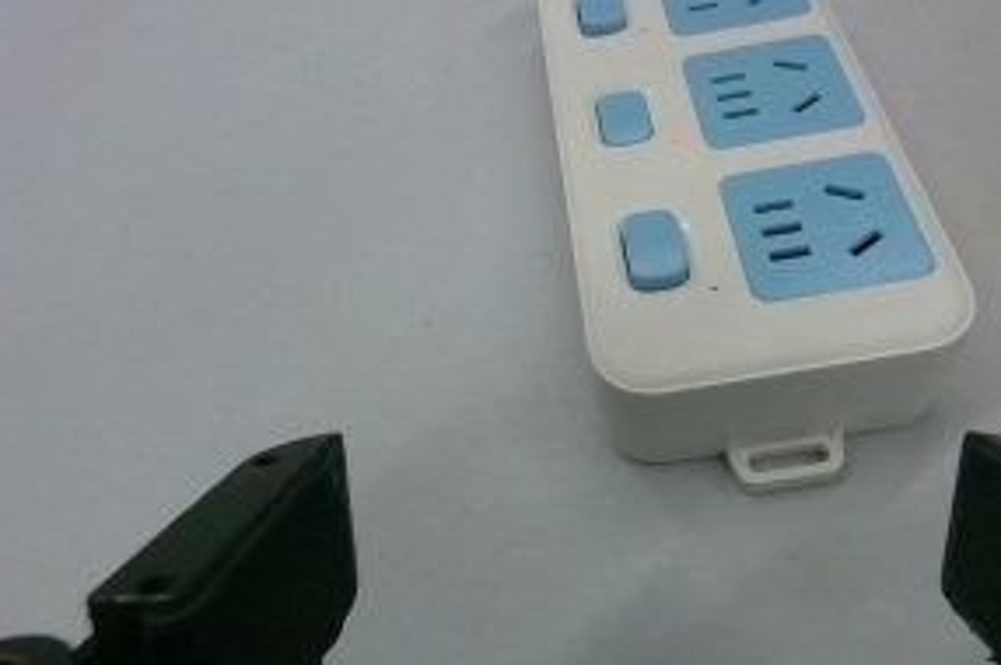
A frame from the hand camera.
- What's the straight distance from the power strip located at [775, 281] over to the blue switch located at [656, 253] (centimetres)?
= 2.3
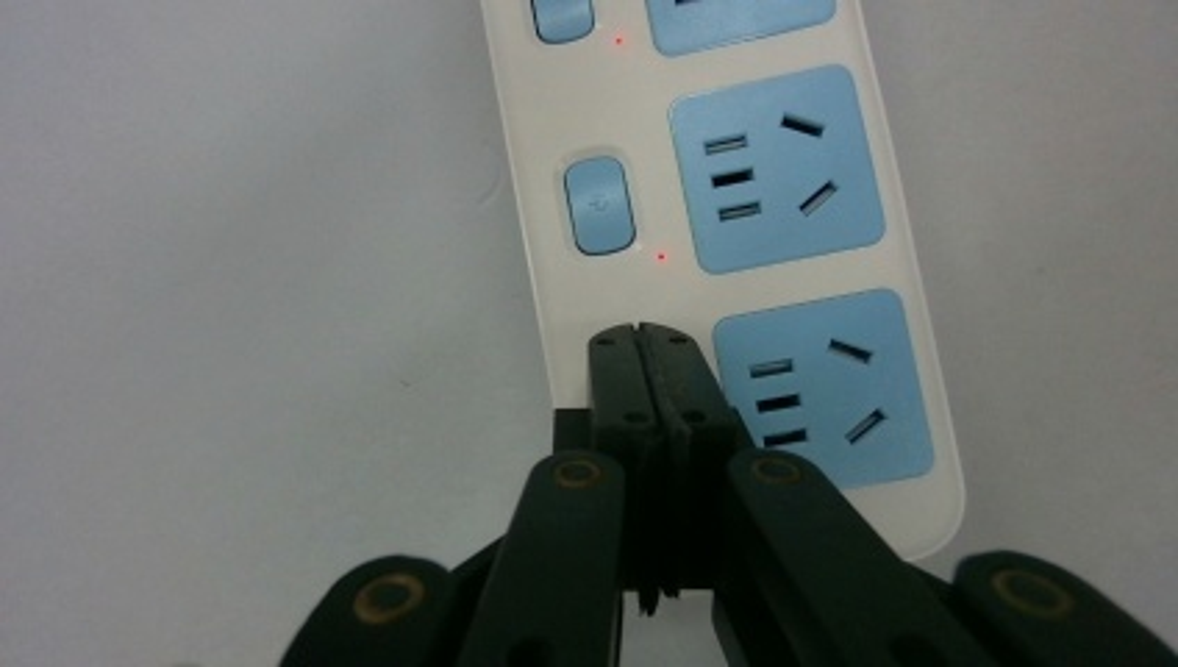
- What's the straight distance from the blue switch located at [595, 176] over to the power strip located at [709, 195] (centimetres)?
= 2.2
